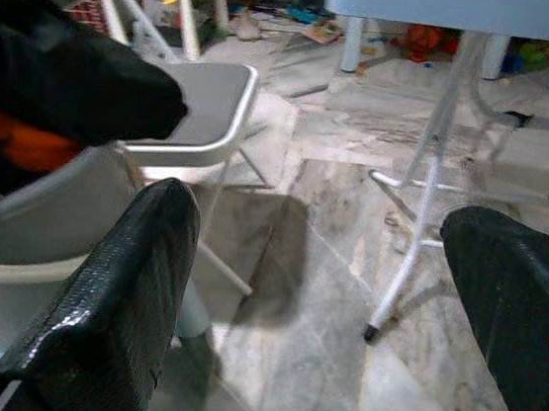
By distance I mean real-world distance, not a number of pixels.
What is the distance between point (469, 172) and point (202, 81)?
0.912 metres

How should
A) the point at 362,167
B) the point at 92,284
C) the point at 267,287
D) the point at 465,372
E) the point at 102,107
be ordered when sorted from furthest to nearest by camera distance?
the point at 362,167, the point at 267,287, the point at 465,372, the point at 102,107, the point at 92,284

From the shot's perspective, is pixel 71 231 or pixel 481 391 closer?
pixel 71 231

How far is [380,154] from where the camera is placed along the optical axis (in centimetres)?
137.6

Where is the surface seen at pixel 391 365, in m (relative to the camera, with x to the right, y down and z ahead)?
(0.244, 0.334, 0.835)

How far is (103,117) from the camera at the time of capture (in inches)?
15.60

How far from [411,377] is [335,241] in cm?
39.0

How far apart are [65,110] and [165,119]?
0.107 meters

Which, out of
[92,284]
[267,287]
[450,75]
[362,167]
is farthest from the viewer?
[362,167]

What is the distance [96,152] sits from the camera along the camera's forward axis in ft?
1.338

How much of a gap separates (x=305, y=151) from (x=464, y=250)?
4.299 feet

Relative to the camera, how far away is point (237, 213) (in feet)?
3.827

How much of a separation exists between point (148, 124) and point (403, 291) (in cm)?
75.0

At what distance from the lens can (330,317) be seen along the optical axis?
3.014ft

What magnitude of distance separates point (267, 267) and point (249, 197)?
271mm

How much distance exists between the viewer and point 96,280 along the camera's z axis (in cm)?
6.2

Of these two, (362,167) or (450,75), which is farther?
(362,167)

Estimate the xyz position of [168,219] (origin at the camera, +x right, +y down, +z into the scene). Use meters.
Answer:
(-0.021, 0.003, 0.082)

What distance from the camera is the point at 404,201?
120.4 centimetres

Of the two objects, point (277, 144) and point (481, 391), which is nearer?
point (481, 391)

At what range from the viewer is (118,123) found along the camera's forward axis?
0.411 meters

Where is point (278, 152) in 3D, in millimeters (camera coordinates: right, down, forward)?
(14, -179, 1380)

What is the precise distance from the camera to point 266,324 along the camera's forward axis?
91.1 centimetres
